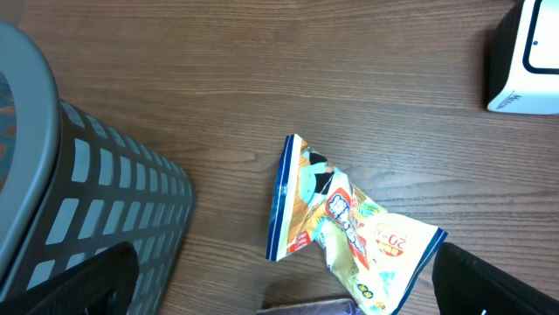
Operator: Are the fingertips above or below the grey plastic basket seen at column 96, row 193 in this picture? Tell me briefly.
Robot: The fingertips appear below the grey plastic basket seen at column 96, row 193 in the picture.
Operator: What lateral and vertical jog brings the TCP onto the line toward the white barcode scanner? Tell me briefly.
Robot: Shift it 0.259 m to the right and 0.045 m up.
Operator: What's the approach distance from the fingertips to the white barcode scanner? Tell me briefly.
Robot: 0.248 m ahead.
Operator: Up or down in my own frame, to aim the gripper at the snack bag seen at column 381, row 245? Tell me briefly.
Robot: Go down.
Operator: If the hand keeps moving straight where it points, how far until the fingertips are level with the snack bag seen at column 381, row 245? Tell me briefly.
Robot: Looks like 0.170 m.
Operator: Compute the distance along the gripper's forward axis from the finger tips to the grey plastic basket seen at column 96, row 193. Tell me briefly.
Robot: About 0.084 m.
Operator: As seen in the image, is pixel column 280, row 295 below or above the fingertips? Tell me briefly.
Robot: In the image, pixel column 280, row 295 is below the fingertips.
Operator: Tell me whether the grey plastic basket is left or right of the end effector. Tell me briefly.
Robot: The grey plastic basket? left.
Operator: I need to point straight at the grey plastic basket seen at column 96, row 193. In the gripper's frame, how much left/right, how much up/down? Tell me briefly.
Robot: Move 0.120 m to the left and 0.030 m down.
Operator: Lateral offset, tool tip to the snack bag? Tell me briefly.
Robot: That's 0.112 m to the right.
